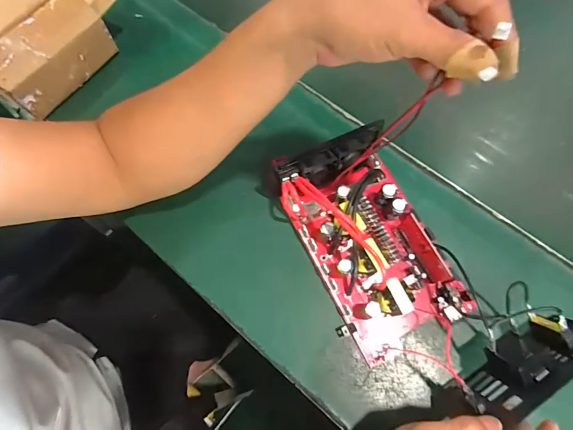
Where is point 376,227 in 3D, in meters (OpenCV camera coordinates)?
(0.096, 0.013, 0.358)

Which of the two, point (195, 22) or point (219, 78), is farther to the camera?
point (195, 22)

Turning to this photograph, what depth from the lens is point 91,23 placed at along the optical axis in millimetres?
423

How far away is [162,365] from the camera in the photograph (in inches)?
17.72

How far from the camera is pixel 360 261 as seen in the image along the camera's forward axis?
33.5 centimetres

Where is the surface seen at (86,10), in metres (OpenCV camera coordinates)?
(-0.241, -0.247, 0.418)

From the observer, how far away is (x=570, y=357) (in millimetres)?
279

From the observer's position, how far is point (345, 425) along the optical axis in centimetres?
30.4

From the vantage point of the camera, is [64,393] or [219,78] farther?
[64,393]

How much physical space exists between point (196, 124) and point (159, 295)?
0.325 metres

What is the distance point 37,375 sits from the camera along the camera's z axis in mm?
321

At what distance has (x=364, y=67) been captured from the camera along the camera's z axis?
22.57 inches

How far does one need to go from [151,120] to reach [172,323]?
1.032 feet

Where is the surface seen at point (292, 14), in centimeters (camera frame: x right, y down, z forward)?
(0.4, -12.2, 21.1)

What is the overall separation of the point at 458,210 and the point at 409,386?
0.200 metres

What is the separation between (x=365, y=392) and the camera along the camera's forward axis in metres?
0.317

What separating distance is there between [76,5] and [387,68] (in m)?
0.442

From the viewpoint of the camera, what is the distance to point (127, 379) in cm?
43.5

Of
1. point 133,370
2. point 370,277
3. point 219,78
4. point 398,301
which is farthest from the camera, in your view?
point 133,370

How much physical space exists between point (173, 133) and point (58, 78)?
242 mm

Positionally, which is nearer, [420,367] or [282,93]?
[282,93]

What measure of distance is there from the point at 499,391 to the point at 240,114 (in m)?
0.318

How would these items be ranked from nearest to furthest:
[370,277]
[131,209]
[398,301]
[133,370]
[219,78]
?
[219,78] < [398,301] < [370,277] < [131,209] < [133,370]
